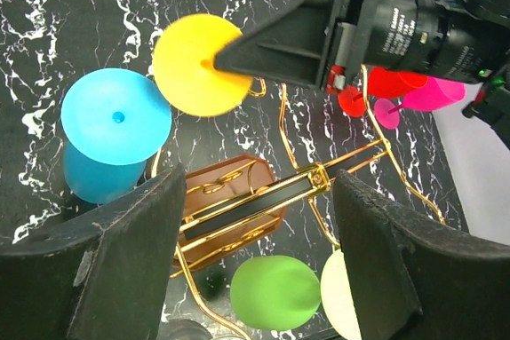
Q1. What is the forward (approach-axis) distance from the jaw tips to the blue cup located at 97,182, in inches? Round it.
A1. 3

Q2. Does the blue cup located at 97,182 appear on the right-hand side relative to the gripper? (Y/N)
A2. N.

